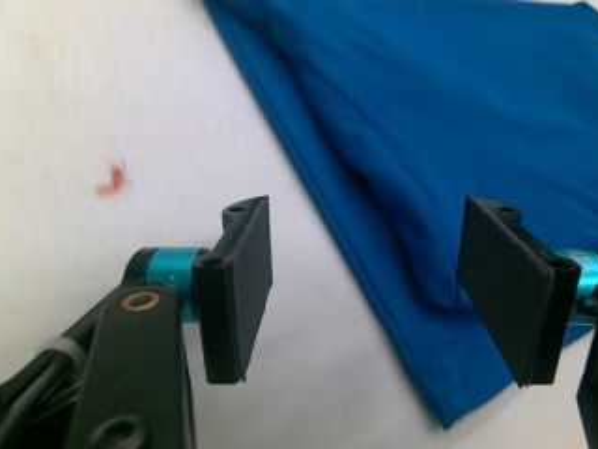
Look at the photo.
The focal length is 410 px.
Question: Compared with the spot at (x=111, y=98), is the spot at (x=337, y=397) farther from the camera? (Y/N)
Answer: N.

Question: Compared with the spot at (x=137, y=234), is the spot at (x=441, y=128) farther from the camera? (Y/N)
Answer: Y.

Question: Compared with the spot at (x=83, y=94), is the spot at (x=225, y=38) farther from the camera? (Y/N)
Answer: Y.

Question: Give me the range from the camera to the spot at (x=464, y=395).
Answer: Somewhere near 12.3 cm.

